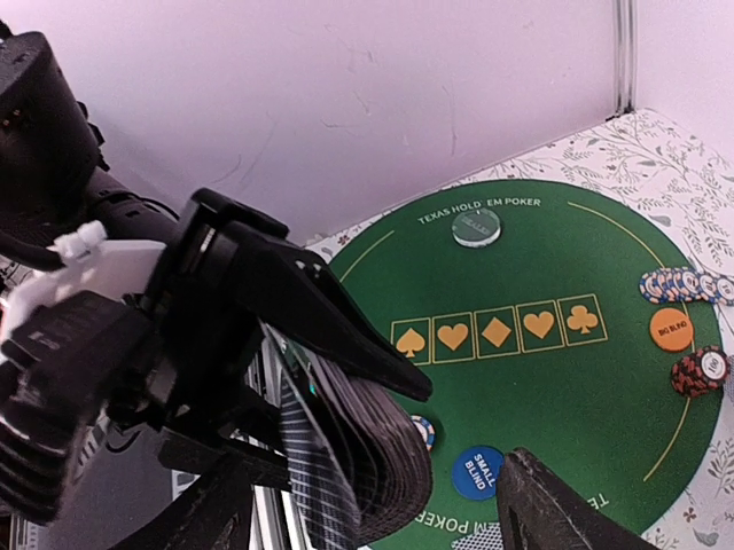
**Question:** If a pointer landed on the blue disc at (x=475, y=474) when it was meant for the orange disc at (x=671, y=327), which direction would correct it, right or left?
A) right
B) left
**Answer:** A

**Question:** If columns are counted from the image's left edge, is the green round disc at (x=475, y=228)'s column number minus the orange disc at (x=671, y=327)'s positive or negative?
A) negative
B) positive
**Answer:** A

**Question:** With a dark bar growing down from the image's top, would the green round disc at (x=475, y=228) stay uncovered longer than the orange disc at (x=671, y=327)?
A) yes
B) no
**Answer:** B

